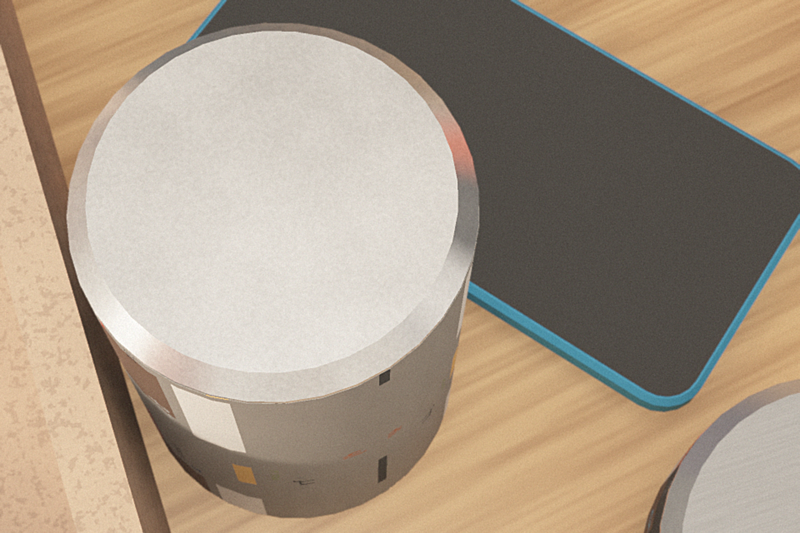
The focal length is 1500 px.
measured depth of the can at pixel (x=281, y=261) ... 10.3 in.
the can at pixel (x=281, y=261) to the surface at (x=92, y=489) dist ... 2.4 in.
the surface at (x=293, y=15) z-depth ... 15.5 in.
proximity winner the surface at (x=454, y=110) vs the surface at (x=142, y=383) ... The surface at (x=142, y=383).
